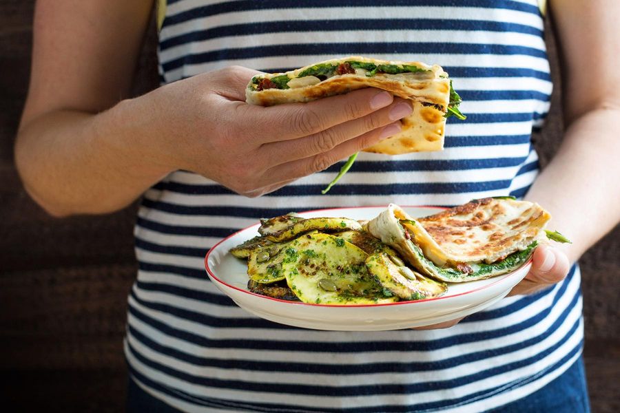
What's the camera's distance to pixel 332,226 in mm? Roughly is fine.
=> around 724 mm
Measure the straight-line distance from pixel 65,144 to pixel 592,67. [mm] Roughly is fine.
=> around 540 mm
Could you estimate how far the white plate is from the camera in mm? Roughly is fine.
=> around 623 mm
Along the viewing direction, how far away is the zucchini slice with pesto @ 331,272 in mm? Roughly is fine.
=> around 691 mm
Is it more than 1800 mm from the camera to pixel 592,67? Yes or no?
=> no
